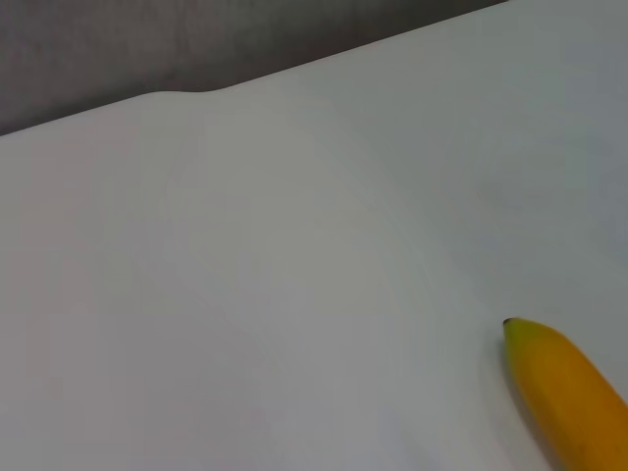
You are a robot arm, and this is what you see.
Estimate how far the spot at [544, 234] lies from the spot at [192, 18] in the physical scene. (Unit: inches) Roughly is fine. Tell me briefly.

As the crow flies, the spot at [192, 18] to the spot at [544, 234] is 10 inches.

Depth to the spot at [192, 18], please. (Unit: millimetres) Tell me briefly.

From the lens, the spot at [192, 18] is about 406 millimetres away.

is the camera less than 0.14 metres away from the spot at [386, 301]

No.

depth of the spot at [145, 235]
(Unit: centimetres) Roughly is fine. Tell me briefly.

Looking through the camera, the spot at [145, 235] is about 37 centimetres away.

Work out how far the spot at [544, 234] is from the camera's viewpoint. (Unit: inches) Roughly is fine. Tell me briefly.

The range from the camera to the spot at [544, 234] is 14 inches.

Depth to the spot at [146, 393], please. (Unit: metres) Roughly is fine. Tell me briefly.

The spot at [146, 393] sits 0.30 metres from the camera.

